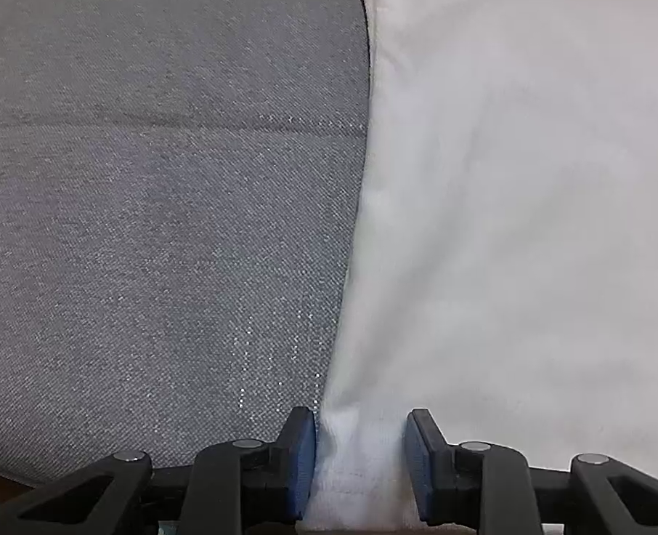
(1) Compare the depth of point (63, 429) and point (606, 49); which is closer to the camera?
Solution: Point (63, 429)
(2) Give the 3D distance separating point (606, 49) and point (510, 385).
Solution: ~0.182 meters
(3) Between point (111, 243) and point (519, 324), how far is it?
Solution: ~0.152 meters
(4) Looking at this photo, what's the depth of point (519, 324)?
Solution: ~0.183 meters
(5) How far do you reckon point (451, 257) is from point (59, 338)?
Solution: ~0.145 meters
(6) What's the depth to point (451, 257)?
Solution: ~0.190 meters
